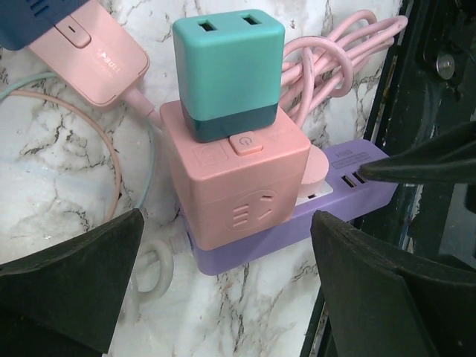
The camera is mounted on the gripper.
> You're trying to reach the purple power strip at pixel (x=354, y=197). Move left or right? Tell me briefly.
Right, I think.
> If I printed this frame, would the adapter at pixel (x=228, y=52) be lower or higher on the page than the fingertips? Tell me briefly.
The adapter at pixel (x=228, y=52) is higher in the frame.
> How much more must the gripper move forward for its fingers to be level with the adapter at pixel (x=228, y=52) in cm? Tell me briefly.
Still 2.3 cm.
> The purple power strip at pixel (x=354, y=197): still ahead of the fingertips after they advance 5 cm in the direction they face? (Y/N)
N
